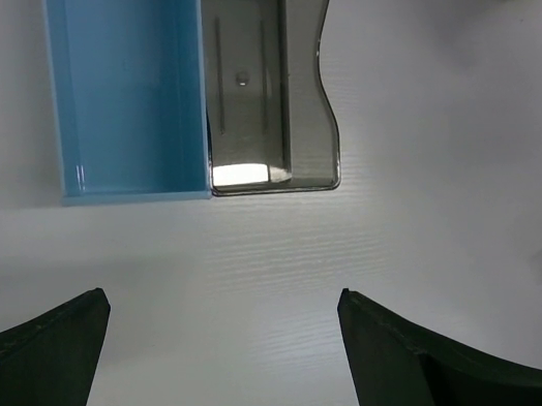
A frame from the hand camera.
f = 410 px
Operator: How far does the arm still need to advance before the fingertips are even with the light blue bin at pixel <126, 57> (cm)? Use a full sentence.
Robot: The forward distance from the fingertips along the gripper's pointing direction to the light blue bin at pixel <126, 57> is 17.8cm.
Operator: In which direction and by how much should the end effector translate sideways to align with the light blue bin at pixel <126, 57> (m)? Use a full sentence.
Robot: I need to move sideways to line up with the light blue bin at pixel <126, 57>, and the move is 0.064m to the left.
